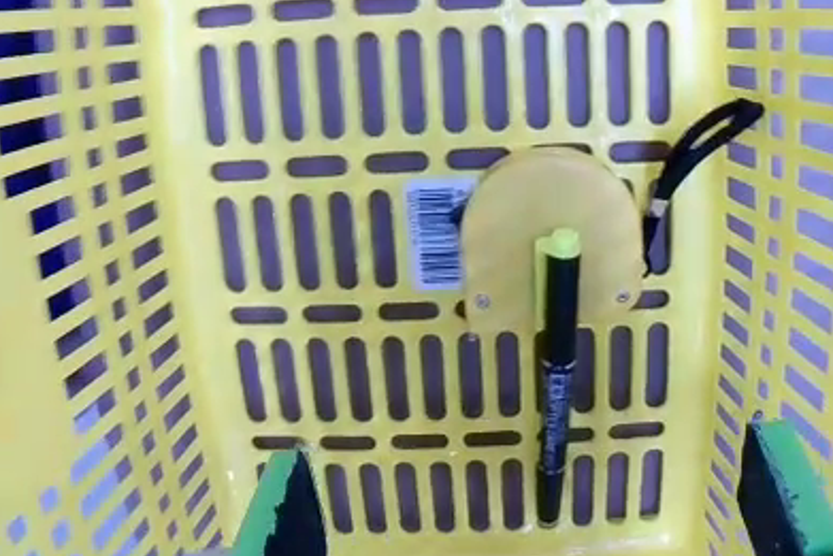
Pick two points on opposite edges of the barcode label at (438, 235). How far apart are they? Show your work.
Physical span ≈ 3.8 cm
Edge pixels: (438, 182), (438, 288)
Span in the image = 288 − 182 = 106 px
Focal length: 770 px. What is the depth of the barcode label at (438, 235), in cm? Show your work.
Depth = focal length × physical span ÷ span in the image = 770 × 3.8 ÷ 106 = 27.6 cm
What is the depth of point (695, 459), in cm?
28.2
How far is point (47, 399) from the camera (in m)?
0.18
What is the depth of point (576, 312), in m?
0.23
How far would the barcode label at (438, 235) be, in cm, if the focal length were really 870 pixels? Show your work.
Depth = focal length × physical span ÷ span in the image = 870 × 3.8 ÷ 106 = 31.2 cm
